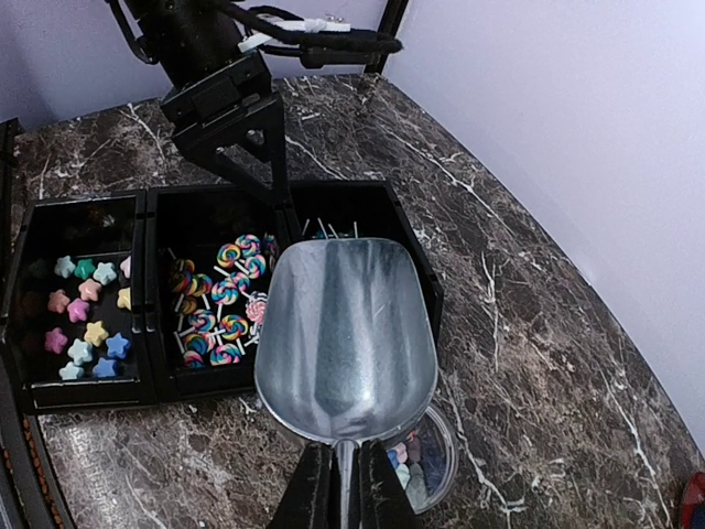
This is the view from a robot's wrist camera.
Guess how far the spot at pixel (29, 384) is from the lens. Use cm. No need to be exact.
21
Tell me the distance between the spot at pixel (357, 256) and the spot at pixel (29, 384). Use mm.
263
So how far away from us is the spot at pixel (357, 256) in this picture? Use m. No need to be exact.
0.16
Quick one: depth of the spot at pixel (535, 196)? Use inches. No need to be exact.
23
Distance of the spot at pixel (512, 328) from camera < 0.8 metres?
Yep.
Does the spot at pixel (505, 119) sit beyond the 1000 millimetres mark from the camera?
Nope.
